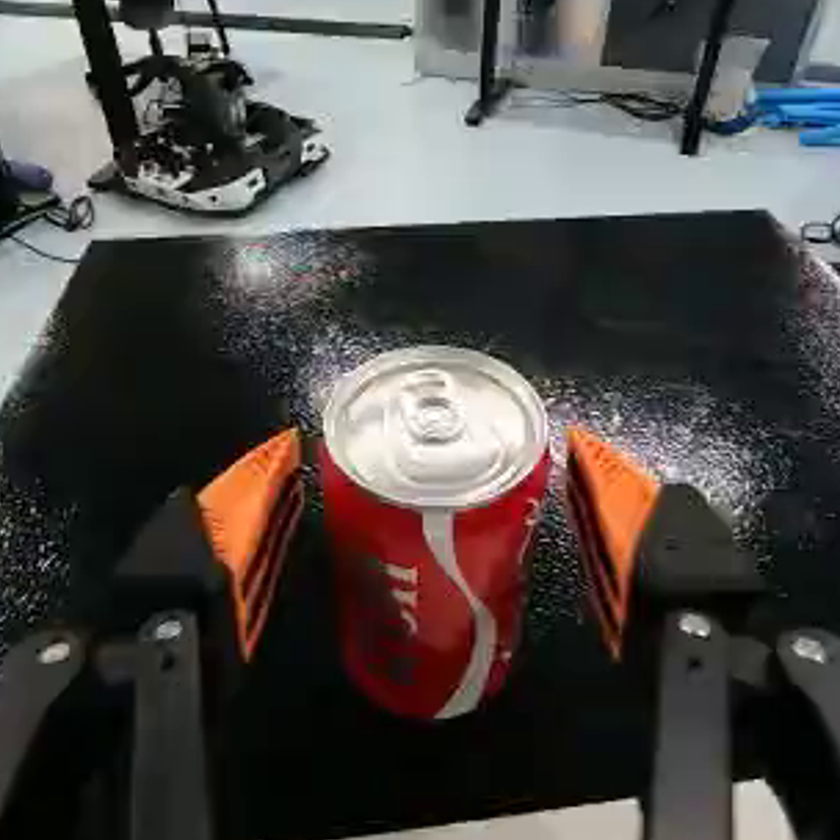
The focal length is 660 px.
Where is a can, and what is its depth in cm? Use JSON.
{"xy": [435, 432], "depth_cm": 15.7}
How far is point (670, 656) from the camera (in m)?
0.116
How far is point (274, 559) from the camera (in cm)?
17.1
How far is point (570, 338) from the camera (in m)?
0.355
